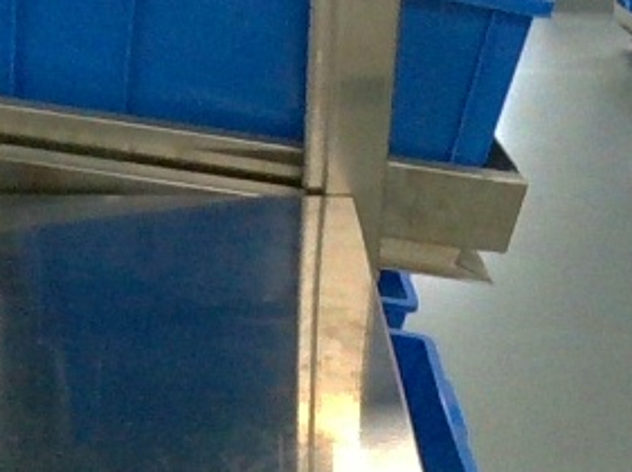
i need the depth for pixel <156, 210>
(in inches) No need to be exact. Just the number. 28
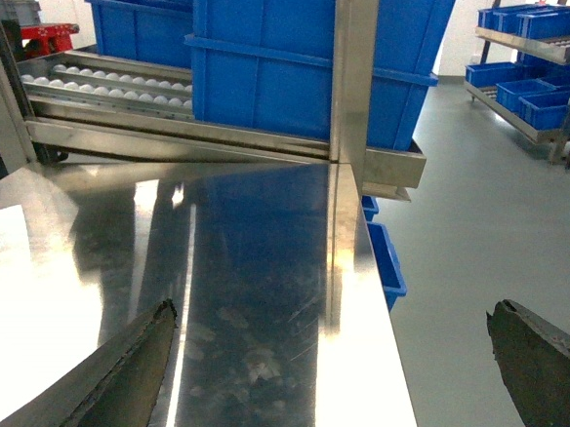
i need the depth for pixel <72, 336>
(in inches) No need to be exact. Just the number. 15
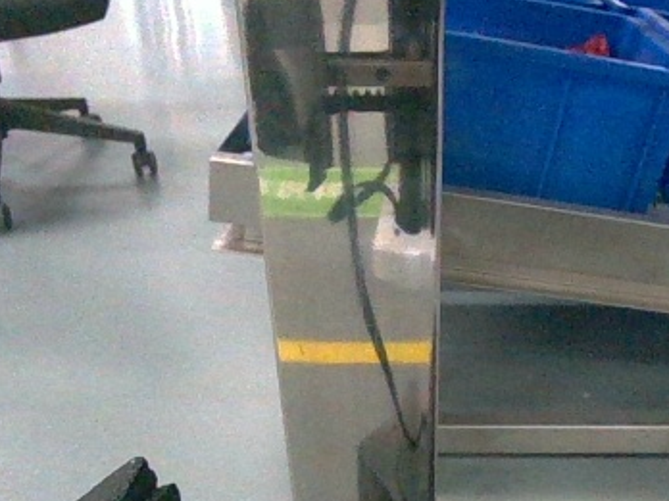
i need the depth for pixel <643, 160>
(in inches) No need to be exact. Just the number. 32
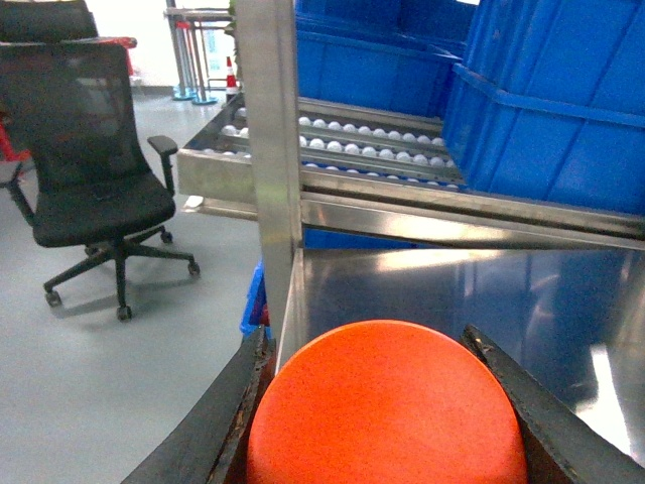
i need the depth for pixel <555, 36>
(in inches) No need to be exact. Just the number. 22
